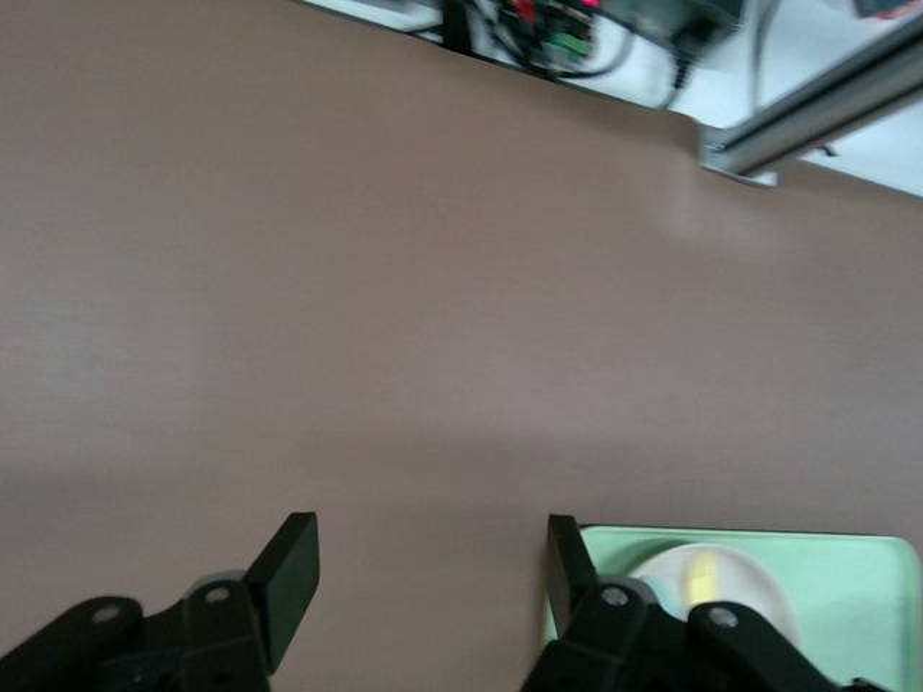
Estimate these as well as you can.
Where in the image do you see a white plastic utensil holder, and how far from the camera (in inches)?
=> I don't see a white plastic utensil holder.
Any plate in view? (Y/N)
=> Y
